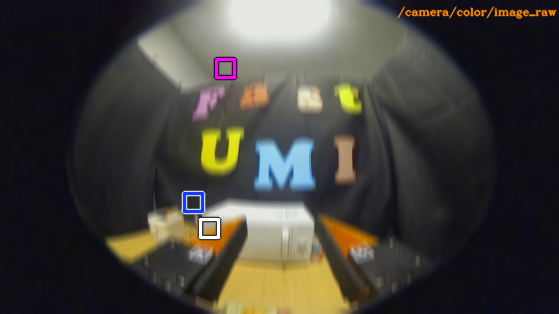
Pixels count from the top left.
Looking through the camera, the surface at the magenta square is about 1822 mm away.
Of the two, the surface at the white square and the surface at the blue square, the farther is the surface at the blue square.
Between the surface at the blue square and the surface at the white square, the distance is 500 mm.
